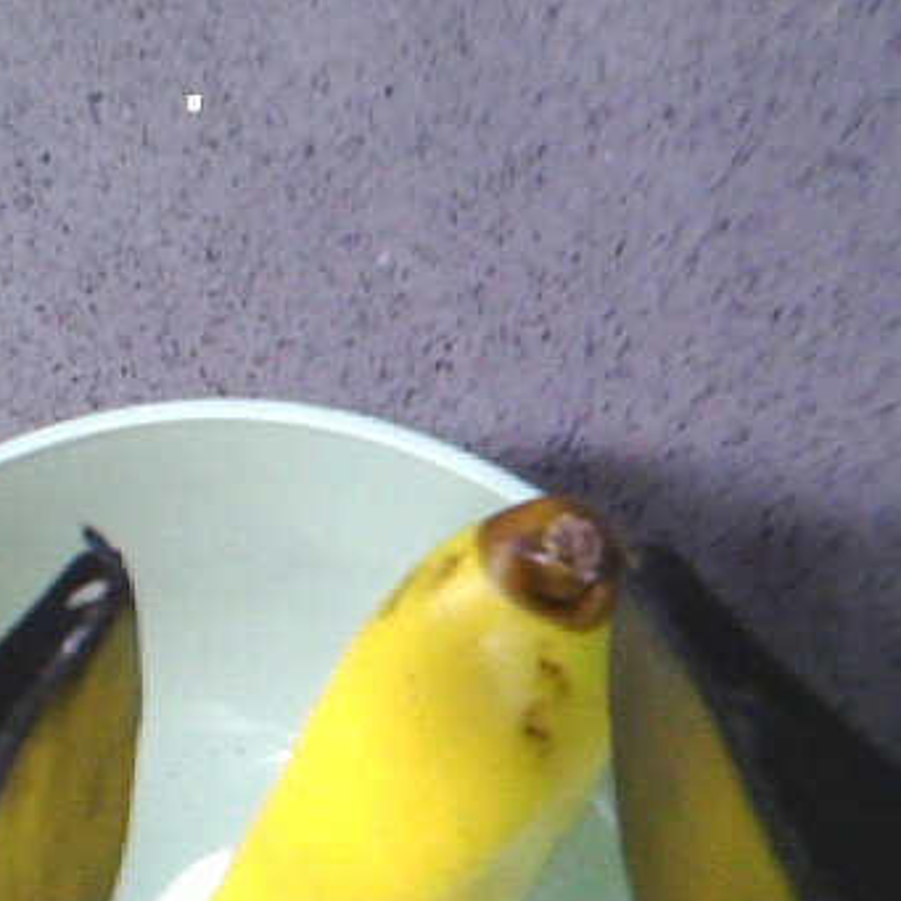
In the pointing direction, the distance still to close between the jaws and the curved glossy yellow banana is 30 mm.
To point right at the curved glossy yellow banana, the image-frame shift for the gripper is down.
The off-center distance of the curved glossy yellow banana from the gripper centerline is 11 mm right.
